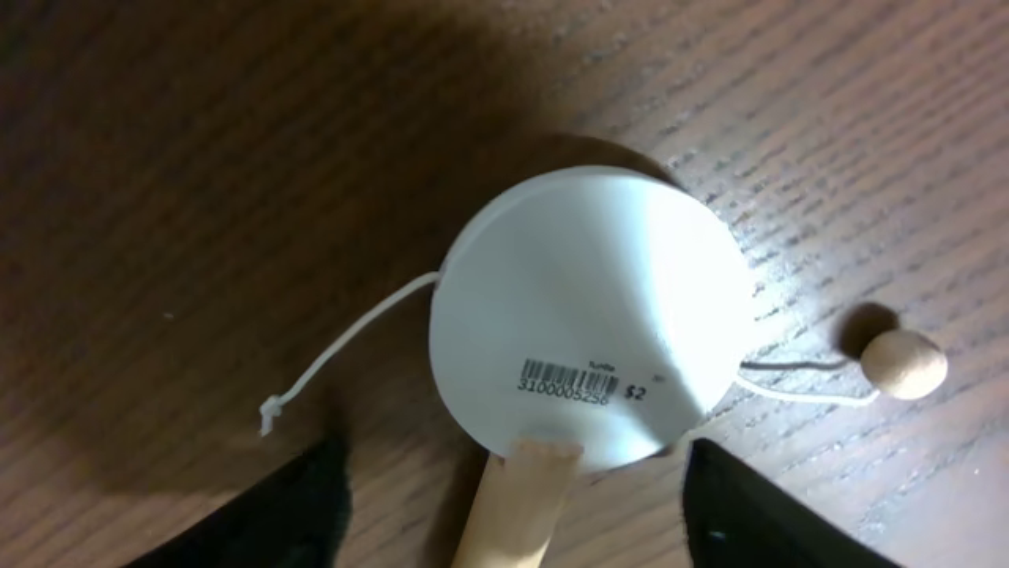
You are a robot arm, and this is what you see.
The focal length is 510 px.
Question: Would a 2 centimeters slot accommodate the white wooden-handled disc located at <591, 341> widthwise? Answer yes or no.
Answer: No.

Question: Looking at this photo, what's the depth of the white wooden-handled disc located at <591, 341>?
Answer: Approx. 7.4 centimeters.

